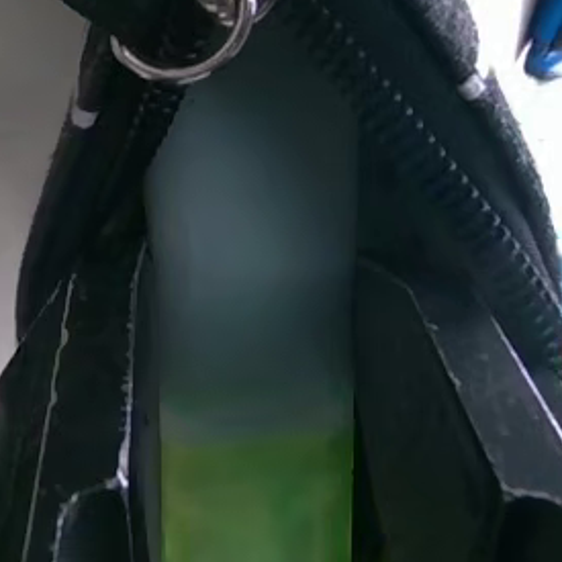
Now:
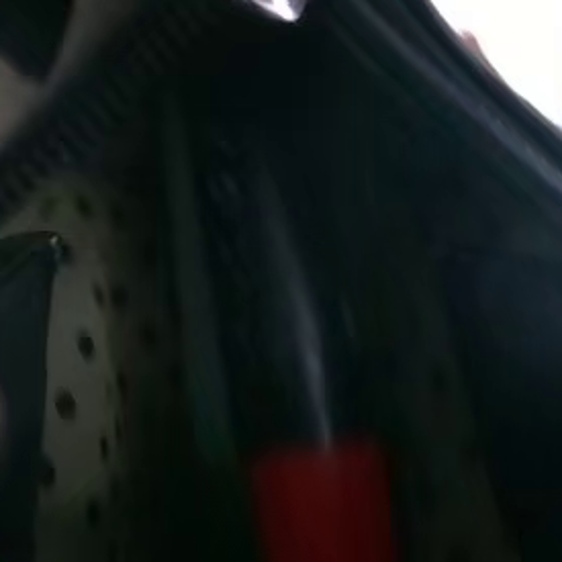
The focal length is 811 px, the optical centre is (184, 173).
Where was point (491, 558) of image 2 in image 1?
on the gripper
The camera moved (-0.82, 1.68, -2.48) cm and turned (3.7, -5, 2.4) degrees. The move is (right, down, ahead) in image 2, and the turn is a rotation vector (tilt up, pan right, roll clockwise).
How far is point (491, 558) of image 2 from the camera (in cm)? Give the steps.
Match in image 1: it moves with the camera, so can't triangulate
Estimated depth ≈ 6.9 cm
